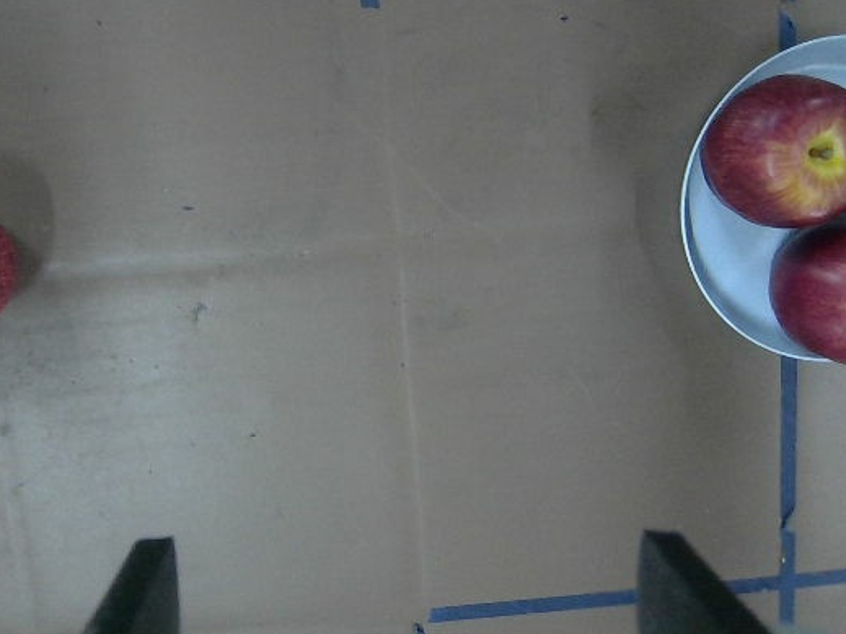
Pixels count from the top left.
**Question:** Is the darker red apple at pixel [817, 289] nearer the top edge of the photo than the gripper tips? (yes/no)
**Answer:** Yes.

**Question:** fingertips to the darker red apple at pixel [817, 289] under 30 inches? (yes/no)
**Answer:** Yes.

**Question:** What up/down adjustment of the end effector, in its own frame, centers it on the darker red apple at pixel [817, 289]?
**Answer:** Up 1.2 inches.

